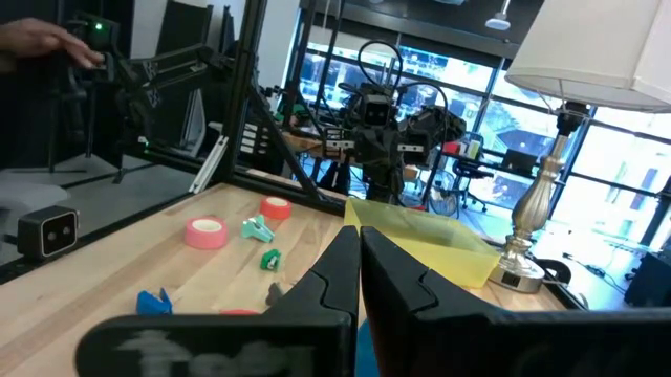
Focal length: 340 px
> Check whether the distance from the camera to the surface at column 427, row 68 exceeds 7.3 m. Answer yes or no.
No.
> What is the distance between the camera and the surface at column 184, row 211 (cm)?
About 59.3 cm.
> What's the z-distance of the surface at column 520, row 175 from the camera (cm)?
About 383.8 cm.
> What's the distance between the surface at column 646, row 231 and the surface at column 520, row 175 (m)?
About 1.609 m.
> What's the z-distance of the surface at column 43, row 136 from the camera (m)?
About 2.647 m.
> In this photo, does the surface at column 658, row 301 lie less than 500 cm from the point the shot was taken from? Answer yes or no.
Yes.
